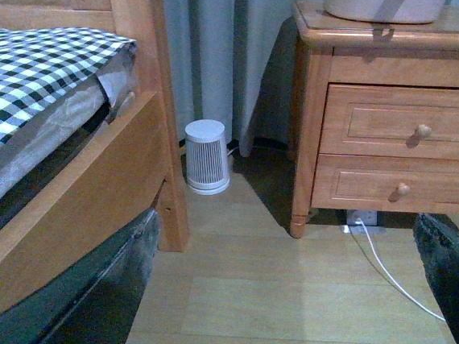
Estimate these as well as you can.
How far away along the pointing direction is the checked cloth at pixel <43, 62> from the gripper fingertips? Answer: 11.0 in
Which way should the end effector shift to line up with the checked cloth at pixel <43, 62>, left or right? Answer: left
